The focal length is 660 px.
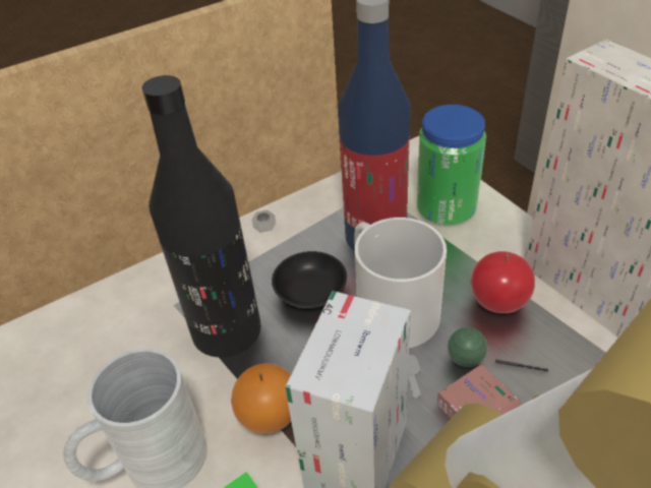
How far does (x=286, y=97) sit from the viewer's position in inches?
43.14

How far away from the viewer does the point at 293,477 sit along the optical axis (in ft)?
1.953

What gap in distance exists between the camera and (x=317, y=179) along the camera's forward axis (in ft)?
4.094

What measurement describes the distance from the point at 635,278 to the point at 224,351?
16.37 inches

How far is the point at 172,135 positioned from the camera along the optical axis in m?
0.530

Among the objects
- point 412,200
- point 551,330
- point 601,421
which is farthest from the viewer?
point 412,200

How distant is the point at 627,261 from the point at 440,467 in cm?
31.1

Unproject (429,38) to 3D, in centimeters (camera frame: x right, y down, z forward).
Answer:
(43.0, -85.0, 270.7)

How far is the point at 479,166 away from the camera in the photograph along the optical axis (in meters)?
0.769

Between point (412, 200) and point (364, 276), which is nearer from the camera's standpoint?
point (364, 276)

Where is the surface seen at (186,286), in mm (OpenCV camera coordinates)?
(-130, 40, 624)

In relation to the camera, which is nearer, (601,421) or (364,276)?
(601,421)

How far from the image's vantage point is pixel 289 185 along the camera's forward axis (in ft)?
3.988

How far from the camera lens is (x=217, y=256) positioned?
599 mm

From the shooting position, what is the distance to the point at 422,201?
0.813m

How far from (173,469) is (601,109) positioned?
0.487 metres

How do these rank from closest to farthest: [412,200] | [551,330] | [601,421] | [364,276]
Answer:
[601,421], [364,276], [551,330], [412,200]

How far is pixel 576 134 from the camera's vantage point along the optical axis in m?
0.607

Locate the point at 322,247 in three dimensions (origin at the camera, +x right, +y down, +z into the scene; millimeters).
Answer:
(-3, 4, 806)

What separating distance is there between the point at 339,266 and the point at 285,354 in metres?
0.123

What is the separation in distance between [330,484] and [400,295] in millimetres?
184

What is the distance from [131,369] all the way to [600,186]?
457 mm
